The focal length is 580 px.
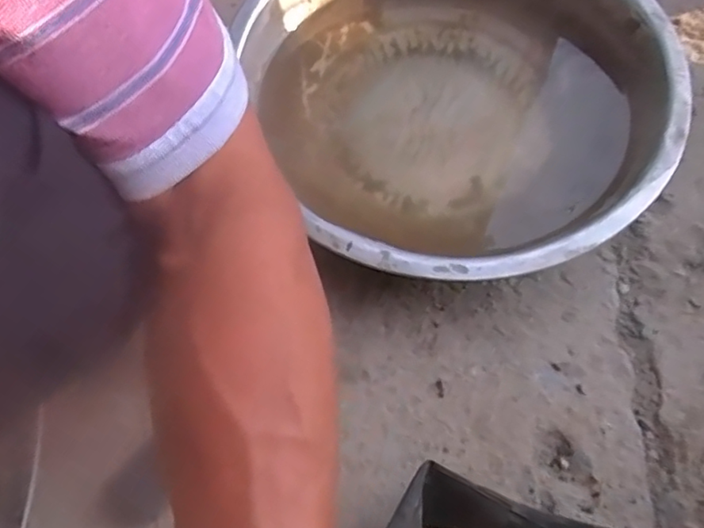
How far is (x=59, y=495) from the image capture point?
1.461ft

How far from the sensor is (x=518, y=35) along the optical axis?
22.34 inches

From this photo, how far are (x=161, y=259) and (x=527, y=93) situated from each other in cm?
42.6

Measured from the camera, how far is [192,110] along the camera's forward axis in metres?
0.216

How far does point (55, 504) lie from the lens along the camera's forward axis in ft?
1.455

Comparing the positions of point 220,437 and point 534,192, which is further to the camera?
point 534,192

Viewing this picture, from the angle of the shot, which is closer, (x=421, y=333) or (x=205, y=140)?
(x=205, y=140)

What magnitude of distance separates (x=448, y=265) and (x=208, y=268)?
21.4cm

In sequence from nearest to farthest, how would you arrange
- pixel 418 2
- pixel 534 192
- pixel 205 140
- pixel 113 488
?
pixel 205 140 < pixel 113 488 < pixel 534 192 < pixel 418 2

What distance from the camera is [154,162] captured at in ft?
0.707

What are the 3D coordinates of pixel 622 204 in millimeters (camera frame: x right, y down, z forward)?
(194, -45, 429)

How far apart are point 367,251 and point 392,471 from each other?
16.8cm

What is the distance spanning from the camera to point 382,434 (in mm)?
463

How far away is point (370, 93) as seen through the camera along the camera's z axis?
1.804 ft

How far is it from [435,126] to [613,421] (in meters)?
0.282

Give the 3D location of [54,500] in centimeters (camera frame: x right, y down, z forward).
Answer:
(-22.8, 17.9, 44.4)

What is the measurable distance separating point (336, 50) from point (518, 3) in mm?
185

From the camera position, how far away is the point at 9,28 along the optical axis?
171 millimetres

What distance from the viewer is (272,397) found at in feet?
0.760

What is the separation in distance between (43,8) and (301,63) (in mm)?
404

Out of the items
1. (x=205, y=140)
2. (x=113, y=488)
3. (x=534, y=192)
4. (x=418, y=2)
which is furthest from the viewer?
(x=418, y=2)

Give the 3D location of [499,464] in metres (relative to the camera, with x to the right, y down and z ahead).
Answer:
(0.108, 0.148, 0.453)

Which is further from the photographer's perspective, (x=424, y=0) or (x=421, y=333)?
(x=424, y=0)
